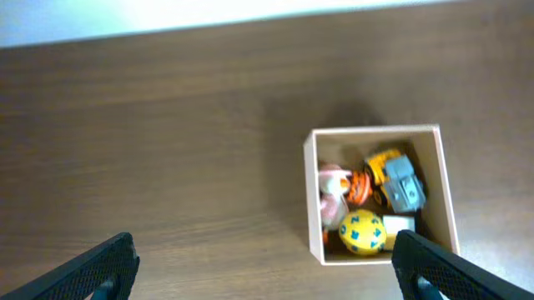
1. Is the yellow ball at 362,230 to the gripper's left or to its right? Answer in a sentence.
From the hand's current position, the yellow ball at 362,230 is to the right.
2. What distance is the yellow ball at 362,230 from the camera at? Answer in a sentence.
The photo places the yellow ball at 362,230 at a depth of 38.6 cm.
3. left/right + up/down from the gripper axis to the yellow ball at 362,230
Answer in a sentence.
To center the yellow ball at 362,230 on the tool axis, the gripper moves 13.6 cm right and 20.1 cm down.
